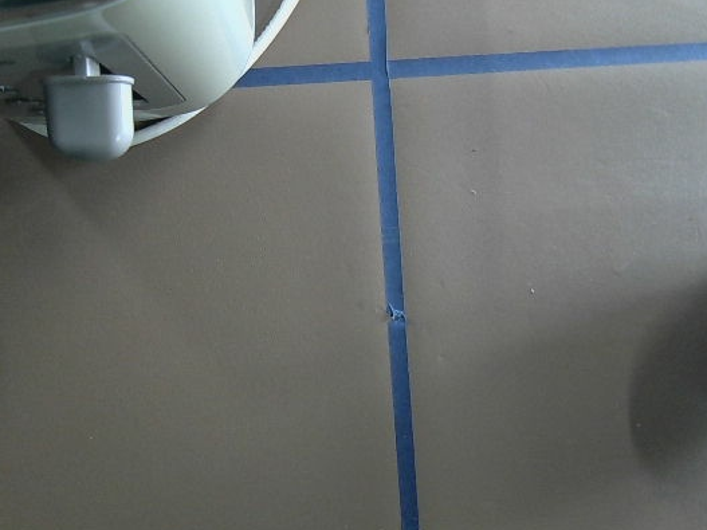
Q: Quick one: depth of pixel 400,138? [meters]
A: ~0.340 m.
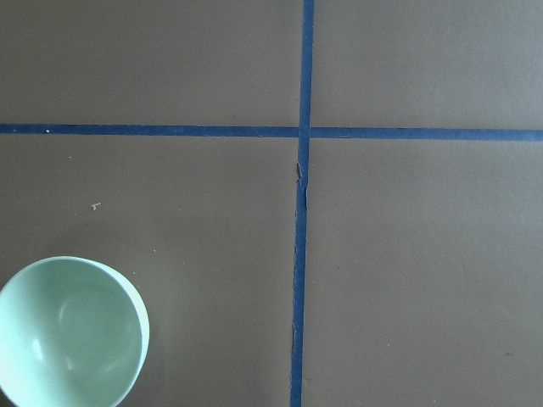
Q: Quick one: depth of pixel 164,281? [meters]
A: ~0.373 m.
